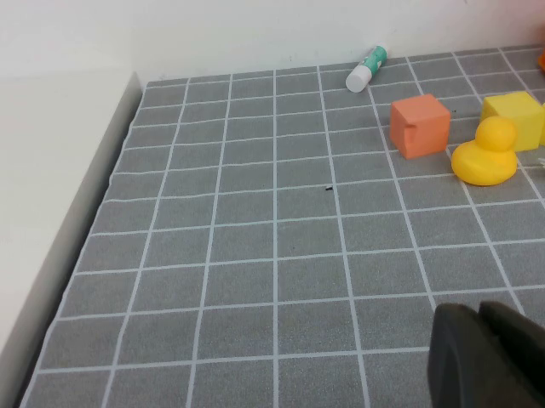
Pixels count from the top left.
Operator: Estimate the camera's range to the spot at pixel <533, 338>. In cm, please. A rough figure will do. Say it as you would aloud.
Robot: Nine centimetres
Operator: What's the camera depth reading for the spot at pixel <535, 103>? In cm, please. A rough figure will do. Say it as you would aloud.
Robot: Forty-one centimetres
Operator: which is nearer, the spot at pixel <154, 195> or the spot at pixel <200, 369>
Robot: The spot at pixel <200, 369>
